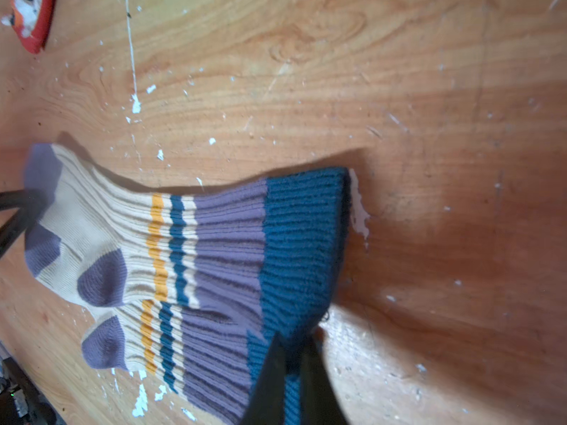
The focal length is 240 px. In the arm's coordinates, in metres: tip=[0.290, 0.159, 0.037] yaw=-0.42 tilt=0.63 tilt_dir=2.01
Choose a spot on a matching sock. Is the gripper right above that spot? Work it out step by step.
Matching sock: at (209, 272)
Spot straight below the gripper: (295, 343)
Offset right in the picture ≈ -0.067 m
Offset up in the picture ≈ 0.012 m
Picture right, in the arm's axes = (cos(yaw), sin(yaw)) = (cos(-0.42), sin(-0.42)) = (0.913, -0.408)
Picture up, in the arm's axes = (-sin(yaw), cos(yaw)) = (0.408, 0.913)
Move = offset right × picture right + offset up × picture up = -0.067 × (0.913, -0.408) + 0.012 × (0.408, 0.913) = (-0.056, 0.038) m
New position = tip + move = (0.290, 0.159) + (-0.056, 0.038) = (0.234, 0.197) m
Distance to move = √((-0.056)² + 0.038²) = 0.068 m
Lined up (within 0.02 m)? 0.068 ≥ 0.02, so no
